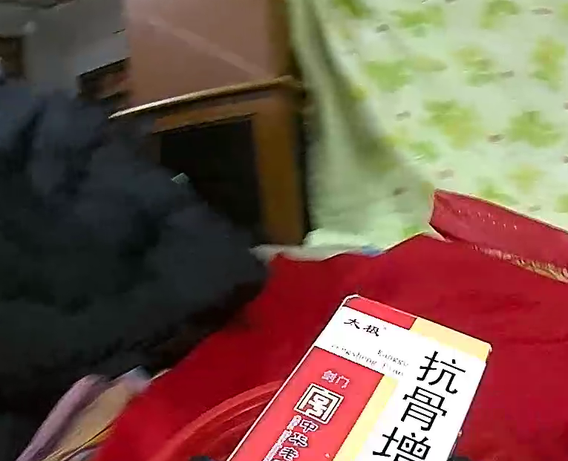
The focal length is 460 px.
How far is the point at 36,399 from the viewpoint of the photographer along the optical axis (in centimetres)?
36.0

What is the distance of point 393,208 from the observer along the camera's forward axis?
1.119m

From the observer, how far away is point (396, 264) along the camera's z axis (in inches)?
28.60

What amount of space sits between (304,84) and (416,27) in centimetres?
32.2

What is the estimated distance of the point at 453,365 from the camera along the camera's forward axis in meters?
0.111

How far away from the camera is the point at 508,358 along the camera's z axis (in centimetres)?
54.7

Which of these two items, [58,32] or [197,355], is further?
[58,32]

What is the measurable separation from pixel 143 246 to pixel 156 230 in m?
0.034

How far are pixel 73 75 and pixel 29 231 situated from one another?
5.307 metres

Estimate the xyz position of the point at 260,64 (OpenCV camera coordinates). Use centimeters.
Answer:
(-5.9, -38.2, 99.5)

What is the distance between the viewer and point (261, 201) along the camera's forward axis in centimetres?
106.8

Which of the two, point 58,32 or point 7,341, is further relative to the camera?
point 58,32

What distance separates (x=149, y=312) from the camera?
1.698 feet

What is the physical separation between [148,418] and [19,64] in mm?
5253

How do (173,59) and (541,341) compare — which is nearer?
(541,341)

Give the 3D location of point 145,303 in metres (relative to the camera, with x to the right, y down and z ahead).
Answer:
(-0.166, 0.082, 0.524)

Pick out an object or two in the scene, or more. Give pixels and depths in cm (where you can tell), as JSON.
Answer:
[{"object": "red cloth", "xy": [513, 313], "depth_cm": 65.8}, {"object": "green-patterned quilt", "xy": [535, 38], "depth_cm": 96.3}, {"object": "red plastic basket", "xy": [177, 454]}]

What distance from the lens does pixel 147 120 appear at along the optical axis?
40.76 inches
